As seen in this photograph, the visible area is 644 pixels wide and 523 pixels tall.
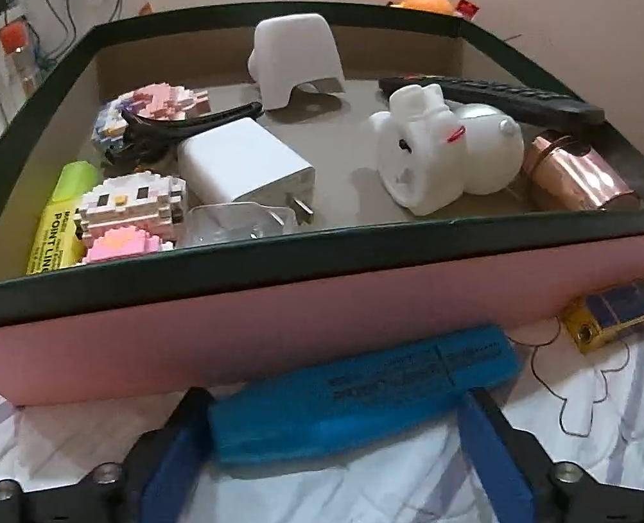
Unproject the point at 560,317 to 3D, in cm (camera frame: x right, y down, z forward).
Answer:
(9.9, 2.2, 14.2)

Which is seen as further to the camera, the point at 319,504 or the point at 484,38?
the point at 484,38

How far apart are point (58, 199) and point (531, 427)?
7.99 inches

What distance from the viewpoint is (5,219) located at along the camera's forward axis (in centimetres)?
10.8

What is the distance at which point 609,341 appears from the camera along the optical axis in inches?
5.31

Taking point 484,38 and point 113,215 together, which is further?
point 484,38

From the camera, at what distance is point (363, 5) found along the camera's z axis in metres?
0.244

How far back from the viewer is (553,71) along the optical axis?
1.297m

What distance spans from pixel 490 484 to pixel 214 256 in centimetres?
8.6

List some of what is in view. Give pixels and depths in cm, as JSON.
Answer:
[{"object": "blue marker", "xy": [363, 396], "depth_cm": 10.7}, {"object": "white charger", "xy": [248, 169], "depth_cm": 14.6}, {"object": "white toy", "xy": [440, 156], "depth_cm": 14.3}, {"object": "box", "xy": [280, 316], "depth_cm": 9.5}]

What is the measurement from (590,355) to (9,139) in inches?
9.72

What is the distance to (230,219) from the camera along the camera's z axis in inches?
5.10

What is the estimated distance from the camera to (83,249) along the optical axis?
13.1cm

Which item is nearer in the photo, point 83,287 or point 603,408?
point 83,287

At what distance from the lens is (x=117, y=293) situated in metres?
0.077

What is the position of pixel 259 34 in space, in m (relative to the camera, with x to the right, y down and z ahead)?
(-0.036, -0.128, 0.195)

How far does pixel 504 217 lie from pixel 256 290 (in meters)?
0.063

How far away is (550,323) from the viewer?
14.1 centimetres
